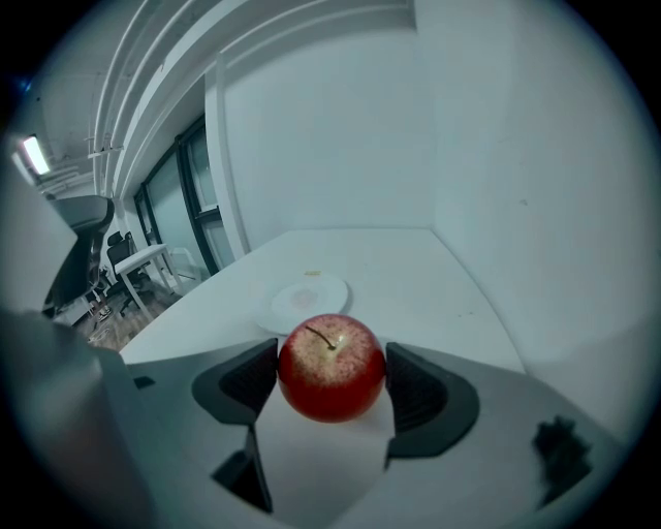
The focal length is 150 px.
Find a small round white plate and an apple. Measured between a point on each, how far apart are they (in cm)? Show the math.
Small round white plate: at (294, 302), depth ≈ 26.0 cm
Apple: at (332, 363), depth ≈ 6.8 cm
Gap across the image ≈ 6.7 cm
Depth gap = 26.0 - 6.8 = 19.2 cm
Straight-line distance = sqrt(gap across the image^2 + depth gap^2) = sqrt(6.7^2 + 19.2^2) = 20.3 cm
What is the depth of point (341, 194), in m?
0.570
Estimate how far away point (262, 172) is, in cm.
61.7
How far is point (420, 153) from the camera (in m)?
0.421
